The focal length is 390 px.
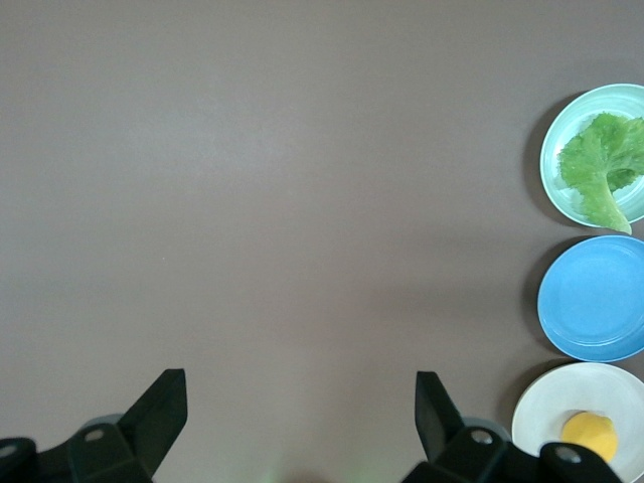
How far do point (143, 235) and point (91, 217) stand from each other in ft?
0.295

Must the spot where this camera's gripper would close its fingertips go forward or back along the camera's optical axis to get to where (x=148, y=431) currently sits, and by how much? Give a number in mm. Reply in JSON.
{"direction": "back", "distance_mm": 45}

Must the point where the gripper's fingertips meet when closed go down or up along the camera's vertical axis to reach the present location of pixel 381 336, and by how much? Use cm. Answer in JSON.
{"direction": "down", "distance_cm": 8.5}

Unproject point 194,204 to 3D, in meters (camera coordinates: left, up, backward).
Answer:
(0.205, 0.065, -0.613)

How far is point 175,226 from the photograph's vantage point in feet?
2.035

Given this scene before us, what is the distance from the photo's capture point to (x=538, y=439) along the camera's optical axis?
63.9 centimetres

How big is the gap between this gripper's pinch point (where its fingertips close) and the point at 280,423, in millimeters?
563

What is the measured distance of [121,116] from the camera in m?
0.596

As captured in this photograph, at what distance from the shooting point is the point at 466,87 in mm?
564

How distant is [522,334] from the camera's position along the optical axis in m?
0.621

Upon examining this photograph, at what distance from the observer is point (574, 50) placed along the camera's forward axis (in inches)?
21.60

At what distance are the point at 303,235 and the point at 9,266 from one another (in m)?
0.497

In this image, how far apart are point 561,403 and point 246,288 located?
0.547 metres

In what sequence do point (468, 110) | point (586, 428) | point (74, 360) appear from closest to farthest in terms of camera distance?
point (468, 110)
point (586, 428)
point (74, 360)

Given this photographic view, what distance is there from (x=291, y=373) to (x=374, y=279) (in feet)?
0.699

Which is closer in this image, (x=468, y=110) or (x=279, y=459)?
(x=468, y=110)

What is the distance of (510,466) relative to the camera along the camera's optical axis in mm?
99

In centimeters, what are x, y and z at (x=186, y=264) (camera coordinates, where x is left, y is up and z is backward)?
(22.4, -3.0, -63.0)

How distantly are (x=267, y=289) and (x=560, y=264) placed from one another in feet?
1.496

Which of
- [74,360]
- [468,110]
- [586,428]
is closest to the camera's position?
[468,110]

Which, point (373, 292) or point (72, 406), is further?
point (72, 406)

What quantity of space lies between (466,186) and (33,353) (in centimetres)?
77.4

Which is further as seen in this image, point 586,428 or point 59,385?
point 59,385

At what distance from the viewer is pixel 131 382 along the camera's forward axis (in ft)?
2.198

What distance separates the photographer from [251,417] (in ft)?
2.194

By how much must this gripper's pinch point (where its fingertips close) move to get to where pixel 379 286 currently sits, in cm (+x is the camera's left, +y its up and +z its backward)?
(-9.7, -0.2, -45.5)

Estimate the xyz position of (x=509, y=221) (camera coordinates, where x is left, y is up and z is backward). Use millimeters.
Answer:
(-282, 37, -593)
